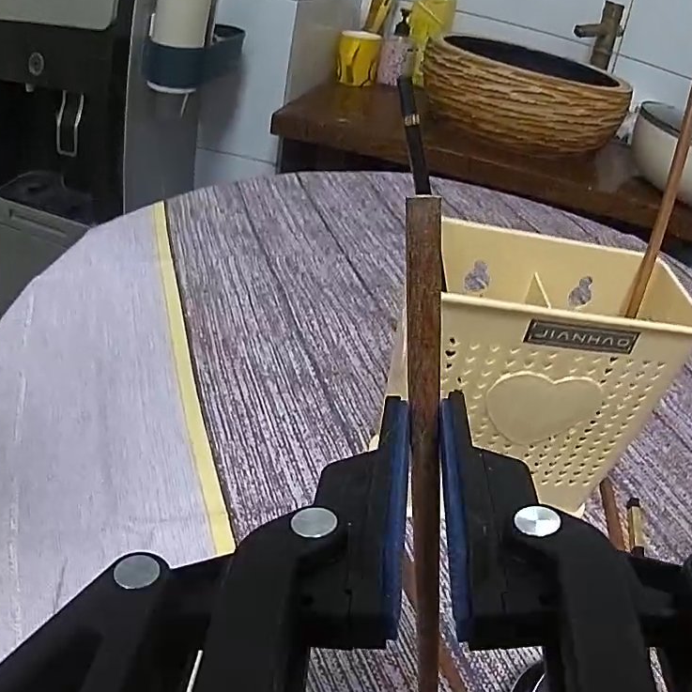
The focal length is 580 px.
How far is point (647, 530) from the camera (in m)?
0.32
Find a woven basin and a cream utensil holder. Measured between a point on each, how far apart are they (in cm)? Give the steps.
Woven basin: at (533, 100), depth ≈ 85.4 cm
Cream utensil holder: at (560, 380), depth ≈ 25.4 cm
Difference across the image ≈ 32.3 cm
Depth difference = 85.4 − 25.4 = 60.0 cm
Total distance = √(difference across the image² + depth difference²) = √(32.3² + 60.0²) = 68.1 cm
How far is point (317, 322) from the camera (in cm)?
44.1
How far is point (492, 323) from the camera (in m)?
0.23
